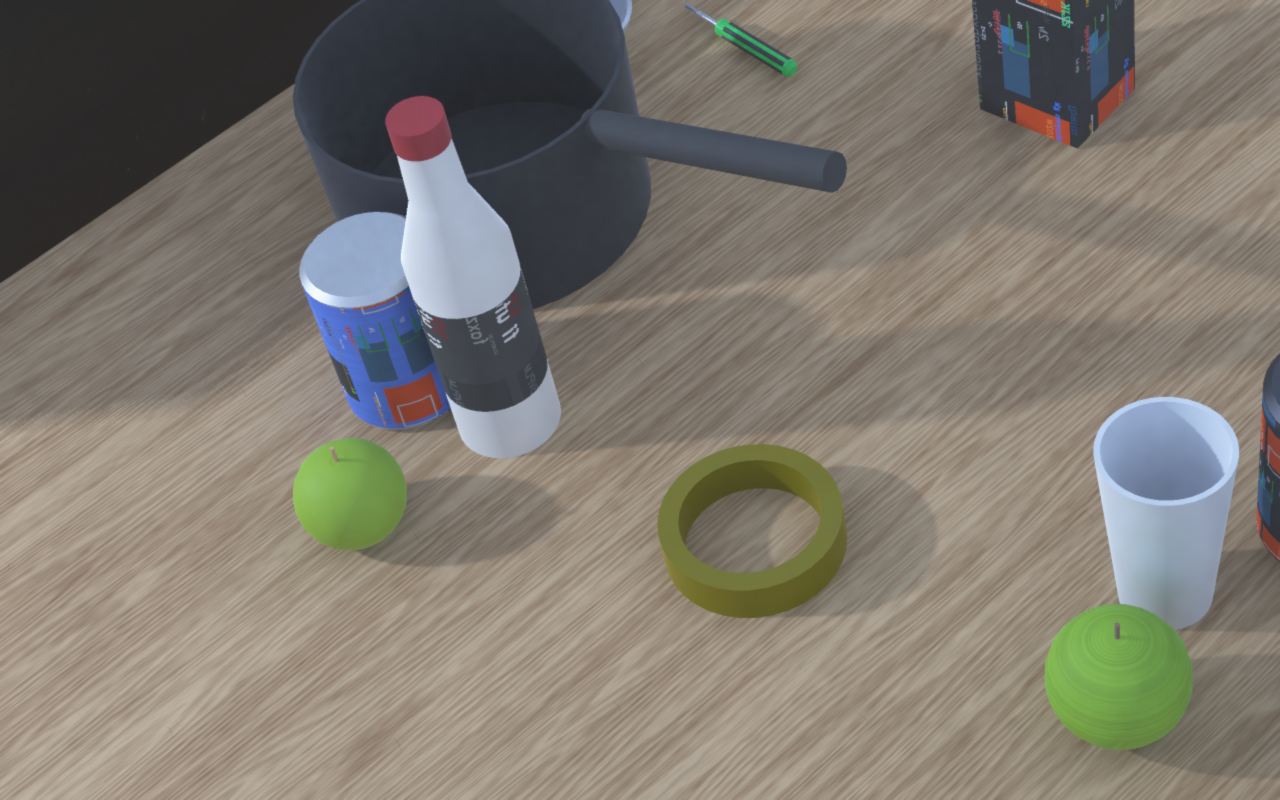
The distance between the lens and the can located at 372,322 is 127 centimetres.
The distance from the bottle located at 470,293 to the can located at 372,322 is 8 centimetres.
The camera sees the bottle located at 470,293 at a depth of 121 centimetres.
Seen from the camera, pixel 420,63 lies at a depth of 147 centimetres.
Of the pot located at 509,113 and the cup located at 1161,533, the shallower in depth is the cup.
Measured point to point, the pot located at 509,113 and the cup located at 1161,533 are 58 centimetres apart.
